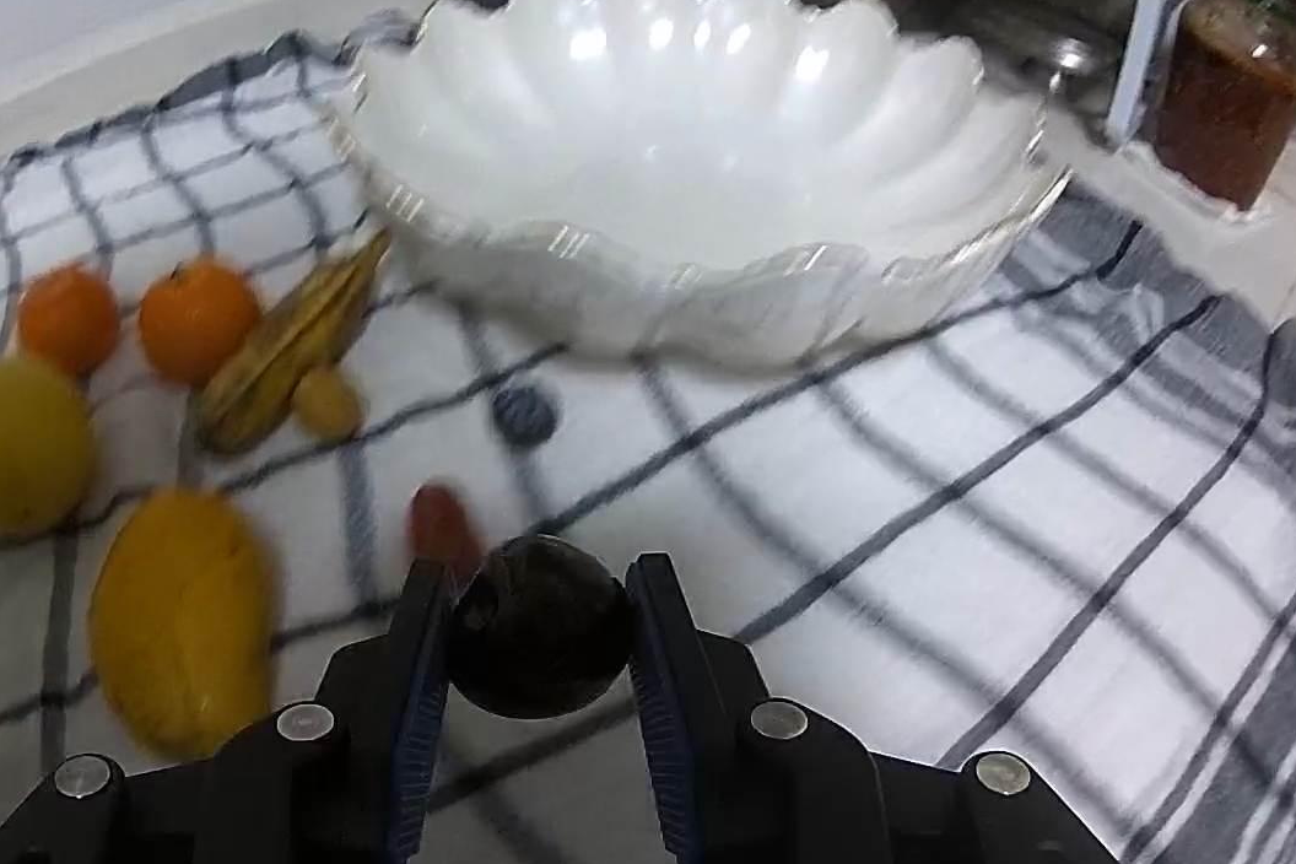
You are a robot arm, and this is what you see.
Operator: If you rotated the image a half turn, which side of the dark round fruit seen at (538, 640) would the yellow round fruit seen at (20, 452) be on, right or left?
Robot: right
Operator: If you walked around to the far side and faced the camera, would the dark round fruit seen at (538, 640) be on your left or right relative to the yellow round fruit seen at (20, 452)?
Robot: left
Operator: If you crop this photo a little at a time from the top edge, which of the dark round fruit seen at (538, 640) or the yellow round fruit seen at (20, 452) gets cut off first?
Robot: the yellow round fruit
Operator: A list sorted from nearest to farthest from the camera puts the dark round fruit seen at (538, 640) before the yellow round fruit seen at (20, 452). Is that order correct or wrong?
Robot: correct
